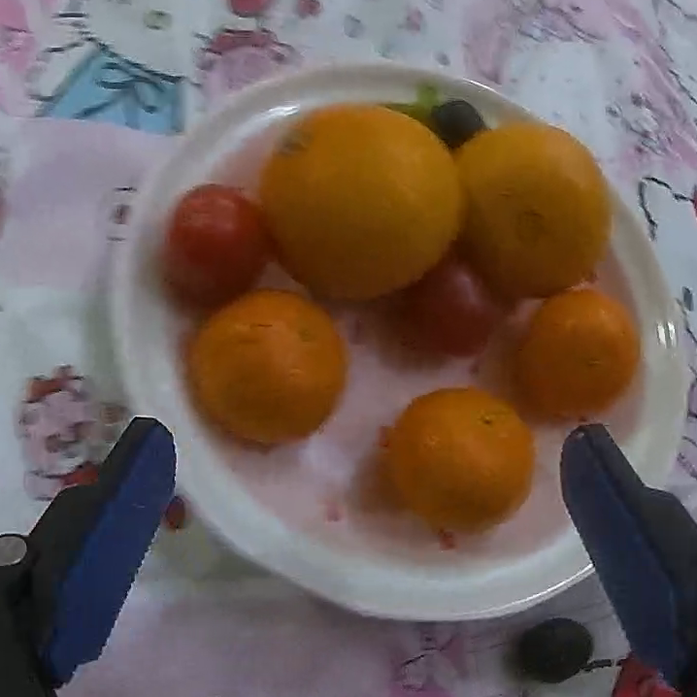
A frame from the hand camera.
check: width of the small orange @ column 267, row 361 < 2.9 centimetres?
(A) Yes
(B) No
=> B
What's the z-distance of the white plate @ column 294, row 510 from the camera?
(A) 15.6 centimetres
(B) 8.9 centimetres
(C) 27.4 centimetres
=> A
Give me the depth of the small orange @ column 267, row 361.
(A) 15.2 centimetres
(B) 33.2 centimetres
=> A
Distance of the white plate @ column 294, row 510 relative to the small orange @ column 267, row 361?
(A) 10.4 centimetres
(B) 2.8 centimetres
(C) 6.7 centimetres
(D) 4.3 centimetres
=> D
